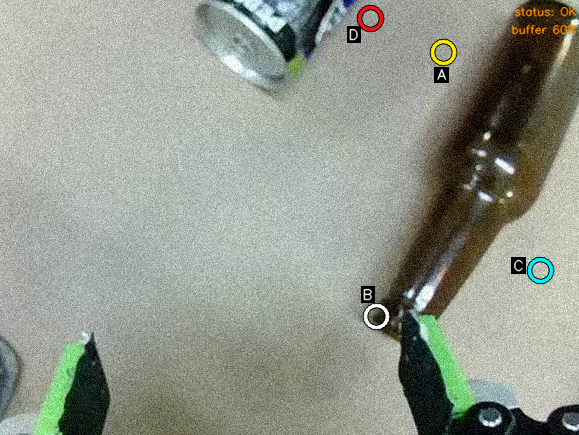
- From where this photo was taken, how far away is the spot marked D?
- About 280 millimeters.
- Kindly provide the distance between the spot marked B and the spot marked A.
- About 149 millimeters.
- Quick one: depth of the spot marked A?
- About 288 millimeters.
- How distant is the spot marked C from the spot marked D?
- About 166 millimeters.
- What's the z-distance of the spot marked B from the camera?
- About 241 millimeters.
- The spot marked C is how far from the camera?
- About 290 millimeters.
